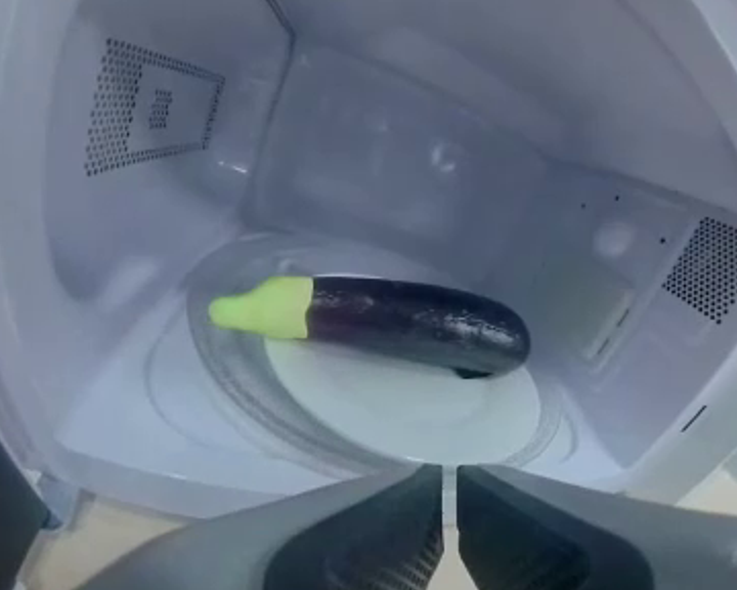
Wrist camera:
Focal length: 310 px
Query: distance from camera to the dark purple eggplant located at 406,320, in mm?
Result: The depth is 166 mm.
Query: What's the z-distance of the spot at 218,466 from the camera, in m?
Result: The spot at 218,466 sits about 0.103 m away.
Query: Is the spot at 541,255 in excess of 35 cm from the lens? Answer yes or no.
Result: no
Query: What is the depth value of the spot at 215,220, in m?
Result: I'd say 0.245 m.
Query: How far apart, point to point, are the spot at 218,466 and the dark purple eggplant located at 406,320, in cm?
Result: Roughly 11.0 cm.
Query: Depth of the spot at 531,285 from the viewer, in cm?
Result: 26.5 cm from the camera.
